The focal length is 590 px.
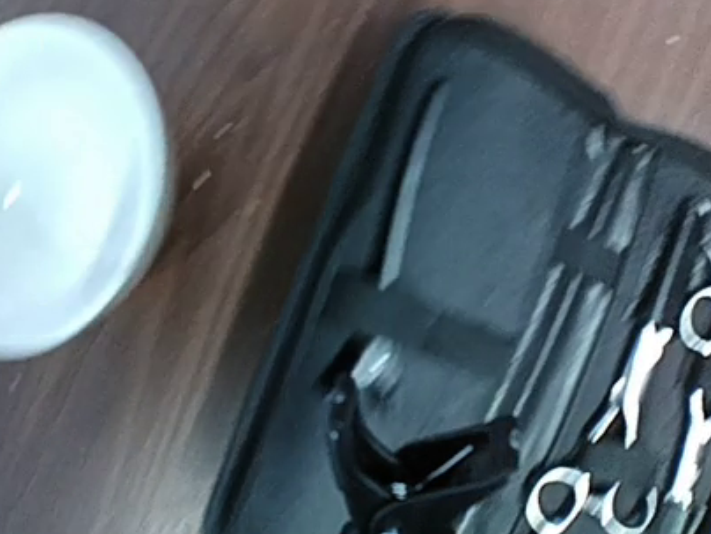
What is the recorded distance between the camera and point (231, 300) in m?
0.24

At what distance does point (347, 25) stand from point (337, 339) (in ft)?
0.44

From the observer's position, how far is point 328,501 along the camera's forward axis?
205mm

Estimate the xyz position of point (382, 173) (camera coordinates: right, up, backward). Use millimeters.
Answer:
(9, 30, -191)

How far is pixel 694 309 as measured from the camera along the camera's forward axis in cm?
21.8

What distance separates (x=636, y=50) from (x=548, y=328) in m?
0.13

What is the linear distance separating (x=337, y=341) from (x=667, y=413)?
14.3 cm

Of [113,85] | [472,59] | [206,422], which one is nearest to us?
[113,85]

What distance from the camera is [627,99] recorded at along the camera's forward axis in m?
0.23

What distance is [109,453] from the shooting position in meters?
0.24

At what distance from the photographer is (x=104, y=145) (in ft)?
0.58

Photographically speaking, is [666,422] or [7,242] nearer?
[7,242]

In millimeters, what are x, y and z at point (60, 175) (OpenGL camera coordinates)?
(-100, 30, -182)

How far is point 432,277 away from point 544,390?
66 millimetres

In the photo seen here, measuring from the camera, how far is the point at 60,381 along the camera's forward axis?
24.0 cm

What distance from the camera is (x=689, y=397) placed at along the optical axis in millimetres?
216

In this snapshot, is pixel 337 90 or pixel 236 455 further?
pixel 337 90

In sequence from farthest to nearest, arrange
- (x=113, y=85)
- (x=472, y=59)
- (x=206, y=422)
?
1. (x=206, y=422)
2. (x=472, y=59)
3. (x=113, y=85)

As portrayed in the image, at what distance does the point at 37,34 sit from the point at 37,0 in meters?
0.10

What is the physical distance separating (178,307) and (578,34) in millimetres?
207

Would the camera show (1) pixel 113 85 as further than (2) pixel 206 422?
No

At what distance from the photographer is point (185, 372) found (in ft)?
0.78

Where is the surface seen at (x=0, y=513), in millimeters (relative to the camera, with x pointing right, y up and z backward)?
(-175, -122, -241)
